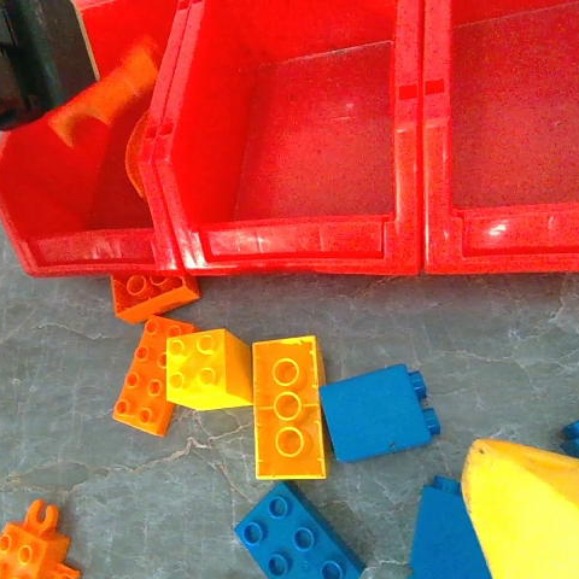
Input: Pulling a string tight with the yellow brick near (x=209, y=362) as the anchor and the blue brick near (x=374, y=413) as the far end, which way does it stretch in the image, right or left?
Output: right
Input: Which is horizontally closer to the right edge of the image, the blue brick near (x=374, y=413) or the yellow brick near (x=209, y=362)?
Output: the blue brick
